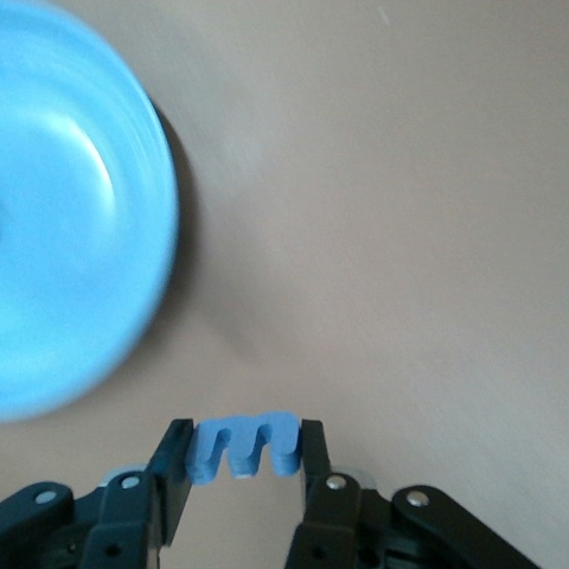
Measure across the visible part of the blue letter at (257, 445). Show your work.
Physical span ≈ 3.4 cm
Endpoints: (189, 453), (299, 441)
Span in the image = √((299 - 189)² + (453 - 441)²) = 111 px
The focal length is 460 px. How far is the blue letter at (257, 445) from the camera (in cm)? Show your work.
Distance = focal length × physical span / span in the image = 460 × 3.4 / 111 = 14.1 cm
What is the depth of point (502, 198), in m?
0.223
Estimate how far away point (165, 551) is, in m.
0.237
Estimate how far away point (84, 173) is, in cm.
23.0
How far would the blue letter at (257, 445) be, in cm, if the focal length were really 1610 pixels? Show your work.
Distance = focal length × physical span / span in the image = 1610 × 3.4 / 111 = 49.3 cm
